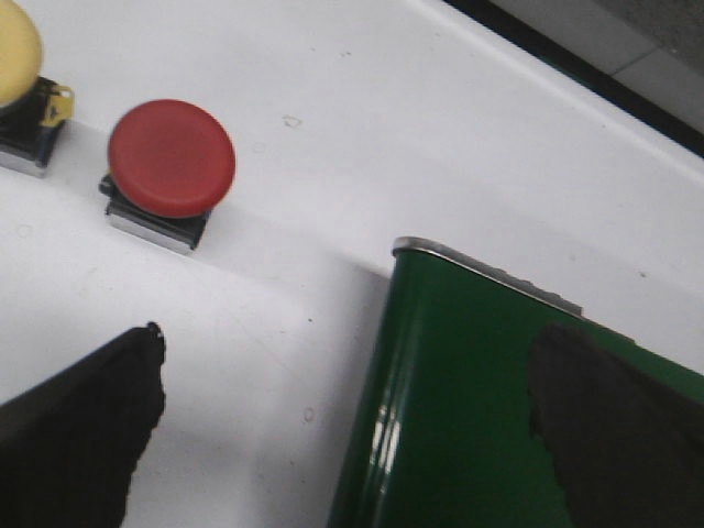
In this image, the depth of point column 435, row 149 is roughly 0.300 m.
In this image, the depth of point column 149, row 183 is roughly 0.167 m.
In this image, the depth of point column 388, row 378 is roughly 0.191 m.
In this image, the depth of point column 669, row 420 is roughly 0.071 m.
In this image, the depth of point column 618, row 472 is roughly 0.079 m.
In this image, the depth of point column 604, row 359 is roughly 0.087 m.
